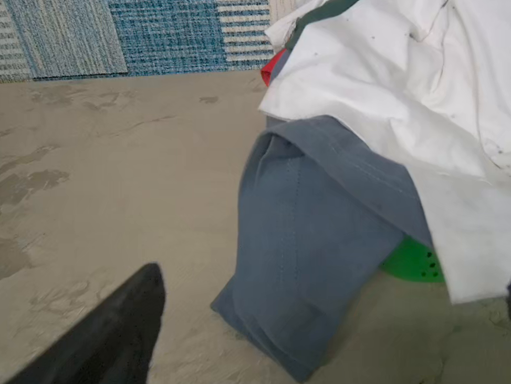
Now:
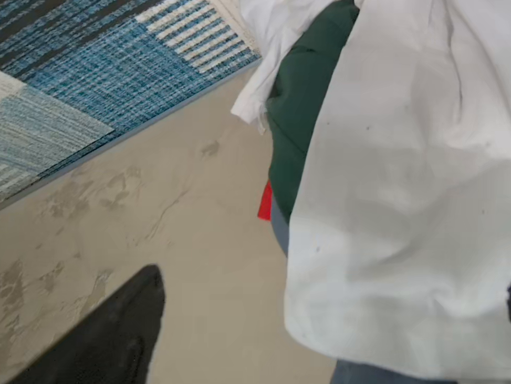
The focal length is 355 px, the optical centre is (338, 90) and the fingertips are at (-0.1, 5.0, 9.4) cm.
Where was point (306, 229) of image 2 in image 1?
[314, 35]
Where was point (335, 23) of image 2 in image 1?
out of view
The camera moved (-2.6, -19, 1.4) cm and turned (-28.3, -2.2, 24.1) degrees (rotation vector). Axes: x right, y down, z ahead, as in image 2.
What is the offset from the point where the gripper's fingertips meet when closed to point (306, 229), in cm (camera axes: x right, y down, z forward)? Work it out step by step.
In image 1: (314, 35)
Lens distortion: small
With the camera's turn undone = (314, 35) rotated by (28.3, 2.2, -24.1) degrees = (257, -155)
Shift in y = -155 - 229 = -384 px
Pixels from centre = -155 - 90 = -245 px
Depth = (focal length · move down - pixels from centre · move ahead) / shift = (355 · (-19) - (-245) · 1.4) / (-384) = (-6745 - (-343)) / (-384) = -6402 / (-384) = 16.7 cm
Right of the camera ≈ -1.5 cm
Down from the camera ≈ 6.1 cm
Offset = (right, down, depth) - fingertips = (-1.5, 6.1, 16.7) - (-0.1, 5.0, 9.4) = (-1.4, 1.1, 7.3) cm
Would closing now pinch that exact spot? no
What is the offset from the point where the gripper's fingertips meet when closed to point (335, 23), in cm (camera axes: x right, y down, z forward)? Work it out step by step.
In image 1: out of view, so can't triangulate
Estimated depth ≈ 23.3 cm
Right of the camera ≈ -0.2 cm
Down from the camera ≈ -4.1 cm
Offset = (right, down, depth) - fingertips = (-0.2, -4.1, 23.3) - (-0.1, 5.0, 9.4) = (-0.1, -9.1, 13.9) cm
Would closing now pinch that exact spot? no
